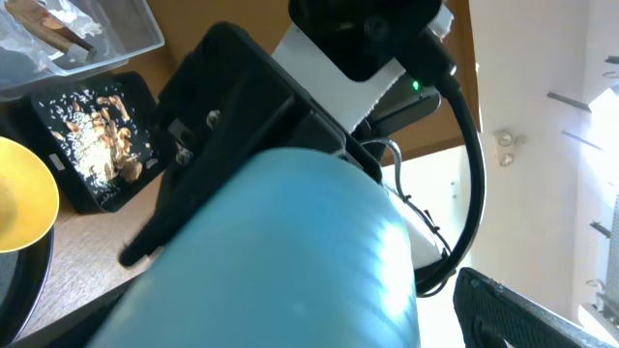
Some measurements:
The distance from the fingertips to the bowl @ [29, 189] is 40.9 cm.
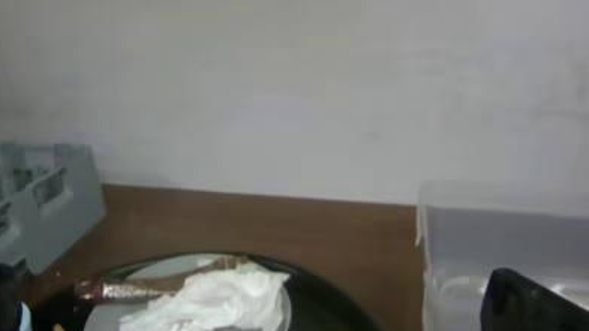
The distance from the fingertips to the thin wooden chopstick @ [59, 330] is 43.6 cm.
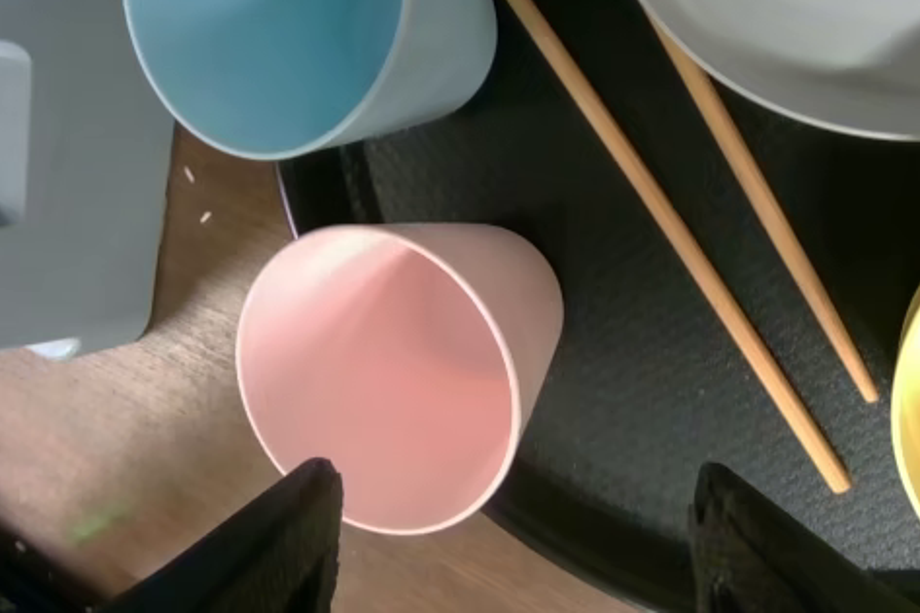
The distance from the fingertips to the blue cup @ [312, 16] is 15.5 cm.
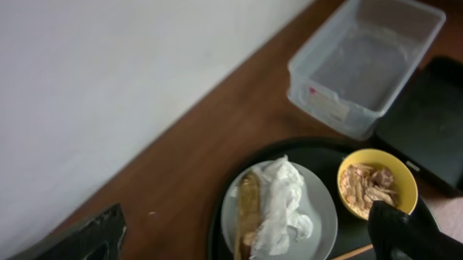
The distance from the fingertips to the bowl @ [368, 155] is 39.8 cm.
